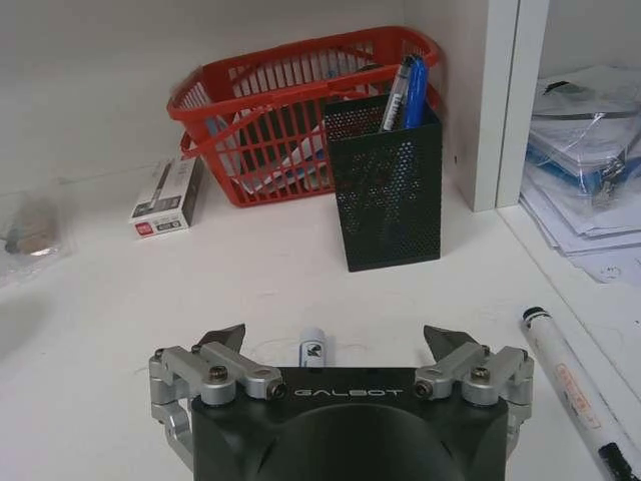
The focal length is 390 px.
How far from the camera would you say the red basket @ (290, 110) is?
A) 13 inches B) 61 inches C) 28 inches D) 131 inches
A) 13 inches
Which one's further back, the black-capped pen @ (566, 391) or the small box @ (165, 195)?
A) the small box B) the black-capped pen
A) the small box
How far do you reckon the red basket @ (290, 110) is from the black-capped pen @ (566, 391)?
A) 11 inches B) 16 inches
A) 11 inches
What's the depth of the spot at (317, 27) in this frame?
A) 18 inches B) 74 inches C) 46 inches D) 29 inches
A) 18 inches
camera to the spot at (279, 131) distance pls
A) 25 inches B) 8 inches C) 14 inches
C) 14 inches
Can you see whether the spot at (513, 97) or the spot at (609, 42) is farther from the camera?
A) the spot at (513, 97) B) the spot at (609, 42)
B) the spot at (609, 42)
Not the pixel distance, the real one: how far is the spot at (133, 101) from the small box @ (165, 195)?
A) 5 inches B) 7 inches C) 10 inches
B) 7 inches
